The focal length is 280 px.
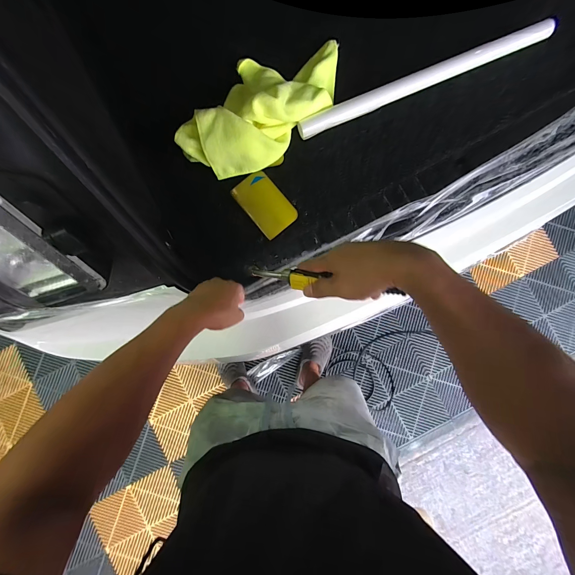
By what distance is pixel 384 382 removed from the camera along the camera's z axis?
1.216 meters

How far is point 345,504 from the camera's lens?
0.299 meters

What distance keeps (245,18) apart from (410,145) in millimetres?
385

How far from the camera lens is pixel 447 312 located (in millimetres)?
262

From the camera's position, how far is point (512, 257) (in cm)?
126.7

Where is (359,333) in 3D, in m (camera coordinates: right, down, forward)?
(0.313, 0.201, 1.235)

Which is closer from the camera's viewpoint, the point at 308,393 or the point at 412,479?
the point at 308,393

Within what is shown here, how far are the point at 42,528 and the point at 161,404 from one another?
3.660 ft

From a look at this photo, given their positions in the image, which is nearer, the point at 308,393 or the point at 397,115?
the point at 397,115

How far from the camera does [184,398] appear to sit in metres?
1.231

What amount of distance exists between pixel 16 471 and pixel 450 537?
64.23 inches

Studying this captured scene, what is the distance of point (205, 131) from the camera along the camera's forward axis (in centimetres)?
47.0

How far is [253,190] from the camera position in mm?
528

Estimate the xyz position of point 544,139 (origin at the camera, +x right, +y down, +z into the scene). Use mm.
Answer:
(478, -276, 527)

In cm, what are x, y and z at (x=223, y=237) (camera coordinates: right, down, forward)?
(-11.9, -9.2, 52.4)

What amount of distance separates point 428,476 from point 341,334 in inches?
28.06

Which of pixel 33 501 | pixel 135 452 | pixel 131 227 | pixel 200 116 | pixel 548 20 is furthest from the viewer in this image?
pixel 135 452

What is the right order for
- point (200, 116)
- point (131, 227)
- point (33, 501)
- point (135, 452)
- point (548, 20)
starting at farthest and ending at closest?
1. point (135, 452)
2. point (548, 20)
3. point (200, 116)
4. point (131, 227)
5. point (33, 501)

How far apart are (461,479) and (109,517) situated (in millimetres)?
1494

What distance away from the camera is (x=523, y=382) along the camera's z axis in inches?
9.53

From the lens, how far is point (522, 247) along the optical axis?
127.7 cm

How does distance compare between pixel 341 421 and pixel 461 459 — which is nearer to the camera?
pixel 341 421

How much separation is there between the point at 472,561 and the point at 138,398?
5.543ft
